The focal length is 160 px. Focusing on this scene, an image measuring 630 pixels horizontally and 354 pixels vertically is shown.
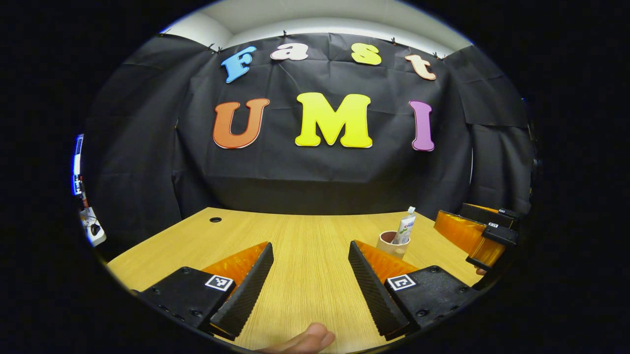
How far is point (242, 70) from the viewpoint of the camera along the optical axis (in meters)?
0.508

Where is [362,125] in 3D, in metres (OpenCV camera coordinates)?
(0.208, -0.257, 0.588)

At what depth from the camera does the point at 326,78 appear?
20.66 inches

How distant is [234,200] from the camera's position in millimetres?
638

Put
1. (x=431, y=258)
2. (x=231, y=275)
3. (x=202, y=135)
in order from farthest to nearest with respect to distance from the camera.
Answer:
1. (x=202, y=135)
2. (x=431, y=258)
3. (x=231, y=275)

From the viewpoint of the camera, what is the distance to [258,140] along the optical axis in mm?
591

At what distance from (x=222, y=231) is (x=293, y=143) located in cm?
46.1

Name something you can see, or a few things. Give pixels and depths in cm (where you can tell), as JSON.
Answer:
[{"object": "desk", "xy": [305, 231], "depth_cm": 52.4}, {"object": "cup", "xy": [390, 247]}, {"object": "toothpaste tube", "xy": [405, 229], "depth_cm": 25.8}]

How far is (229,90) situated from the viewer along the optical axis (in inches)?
20.52

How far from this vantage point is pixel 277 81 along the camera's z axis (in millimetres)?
524

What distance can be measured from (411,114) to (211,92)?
94.3 cm

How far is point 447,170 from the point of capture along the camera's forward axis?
629 millimetres

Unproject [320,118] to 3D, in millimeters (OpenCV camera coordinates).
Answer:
(35, -280, 581)

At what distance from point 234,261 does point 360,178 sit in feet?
1.978

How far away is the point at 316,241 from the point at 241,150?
48.8cm

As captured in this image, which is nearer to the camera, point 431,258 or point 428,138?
point 431,258

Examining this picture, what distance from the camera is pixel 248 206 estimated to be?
64.7 cm
